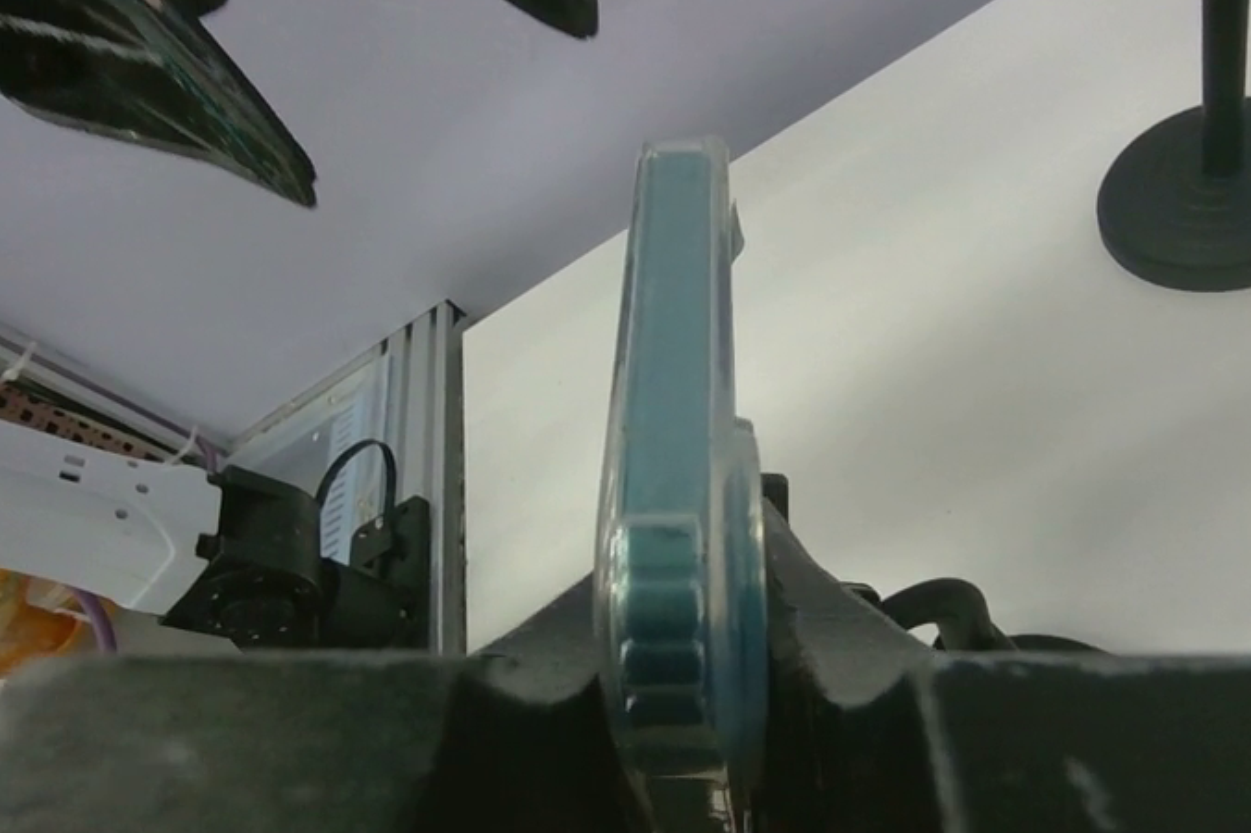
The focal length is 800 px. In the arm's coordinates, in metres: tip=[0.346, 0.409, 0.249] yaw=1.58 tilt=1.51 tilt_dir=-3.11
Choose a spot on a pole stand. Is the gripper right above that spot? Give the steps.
Pole stand: at (1220, 215)
Where the gripper would land: (974, 768)
Error right in the picture ≈ 0.161 m
Error up in the picture ≈ 0.221 m
Picture right, in the arm's axes = (cos(yaw), sin(yaw)) = (cos(1.58), sin(1.58)) = (-0.009, 1.000)
Picture up, in the arm's axes = (-sin(yaw), cos(yaw)) = (-1.000, -0.009)
Move = error right * picture right + error up * picture up = 0.161 * (-0.009, 1.000) + 0.221 * (-1.000, -0.009) = (-0.222, 0.159) m
New position = tip + move = (0.346, 0.409) + (-0.222, 0.159) = (0.124, 0.568) m
Length of the move = sqrt((-0.222)^2 + 0.159^2) = 0.273 m
Lined up (within 0.02 m)? 0.273 >= 0.02, so no
